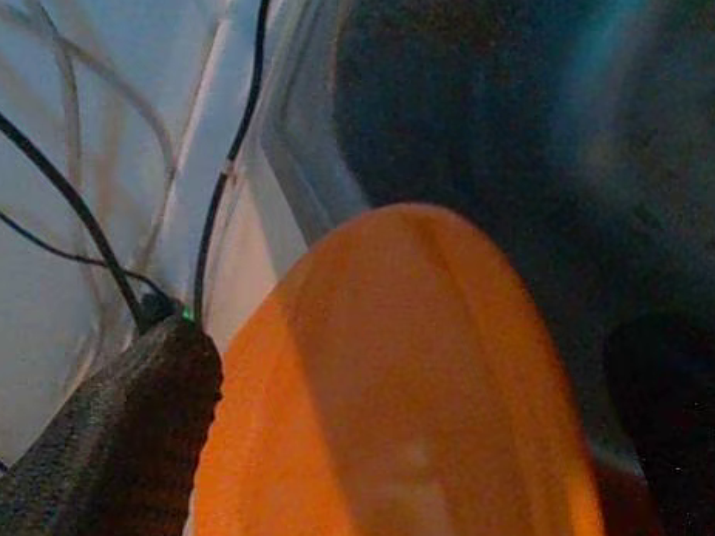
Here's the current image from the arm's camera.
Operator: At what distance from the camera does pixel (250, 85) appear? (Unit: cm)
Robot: 42.7
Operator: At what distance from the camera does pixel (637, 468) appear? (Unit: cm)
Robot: 9.2
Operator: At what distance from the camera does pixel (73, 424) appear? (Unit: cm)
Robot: 7.2
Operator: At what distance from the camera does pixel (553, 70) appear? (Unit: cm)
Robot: 35.9
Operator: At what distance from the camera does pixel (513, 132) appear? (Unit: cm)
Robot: 34.6
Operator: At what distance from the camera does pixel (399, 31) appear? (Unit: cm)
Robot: 33.5
